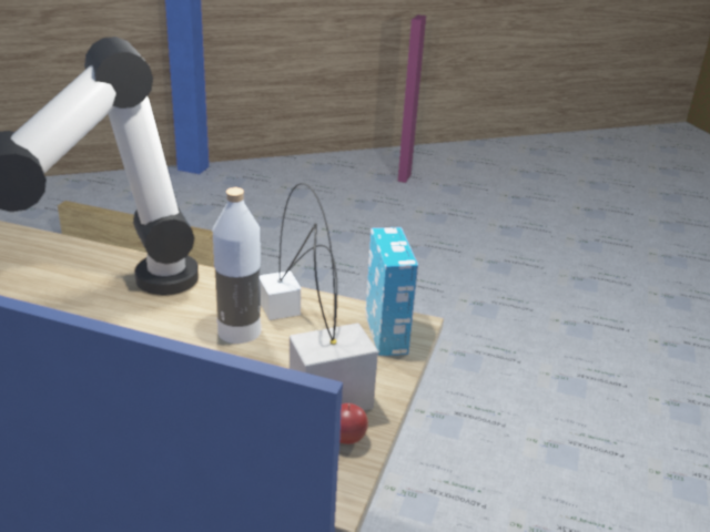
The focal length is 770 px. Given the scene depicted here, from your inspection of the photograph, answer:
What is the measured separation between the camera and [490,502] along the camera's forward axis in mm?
2320

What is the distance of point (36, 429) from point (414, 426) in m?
1.730

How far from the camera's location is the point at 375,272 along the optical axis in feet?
4.931

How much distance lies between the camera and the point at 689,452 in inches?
100.72

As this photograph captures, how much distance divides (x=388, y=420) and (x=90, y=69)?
32.93 inches

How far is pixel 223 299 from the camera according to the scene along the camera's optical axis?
1.474m

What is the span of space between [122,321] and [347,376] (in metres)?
0.532

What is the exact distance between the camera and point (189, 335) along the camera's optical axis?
1.534 meters

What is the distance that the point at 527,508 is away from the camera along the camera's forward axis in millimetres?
2310

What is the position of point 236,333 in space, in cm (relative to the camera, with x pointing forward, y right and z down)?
(150.5, -23.2, 13.2)

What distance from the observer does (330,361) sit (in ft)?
4.199

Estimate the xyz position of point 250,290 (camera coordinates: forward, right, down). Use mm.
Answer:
(1468, -201, 48)

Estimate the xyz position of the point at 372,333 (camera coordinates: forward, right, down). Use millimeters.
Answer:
(1562, 34, 136)

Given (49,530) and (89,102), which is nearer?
(49,530)

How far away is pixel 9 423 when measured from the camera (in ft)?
3.345

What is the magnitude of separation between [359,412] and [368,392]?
7.8cm

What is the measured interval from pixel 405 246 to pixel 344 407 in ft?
1.154

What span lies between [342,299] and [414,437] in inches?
40.11

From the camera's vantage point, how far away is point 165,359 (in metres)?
0.865
